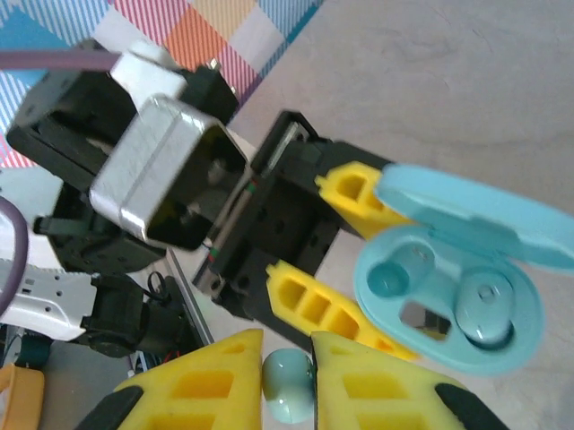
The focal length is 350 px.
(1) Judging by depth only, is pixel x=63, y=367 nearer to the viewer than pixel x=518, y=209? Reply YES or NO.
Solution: NO
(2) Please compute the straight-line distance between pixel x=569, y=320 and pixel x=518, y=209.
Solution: 23.6 centimetres
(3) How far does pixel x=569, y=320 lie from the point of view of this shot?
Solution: 24.9 centimetres
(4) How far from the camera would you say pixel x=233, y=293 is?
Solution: 16.5 centimetres
